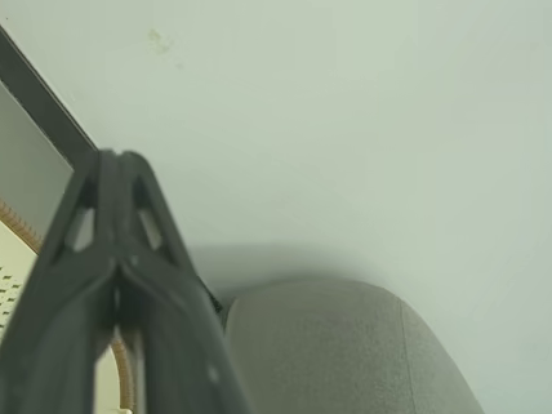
[request] the depth at pixel (89, 29)?
A) 68 cm
B) 8 cm
C) 33 cm
D) 16 cm
[reply] A
[request] Which is the closer of the two, pixel (520, 179) or pixel (534, 50)?
A) pixel (534, 50)
B) pixel (520, 179)
[reply] A
[request] Quick one: depth of pixel (53, 181)?
A) 111 cm
B) 77 cm
[reply] B
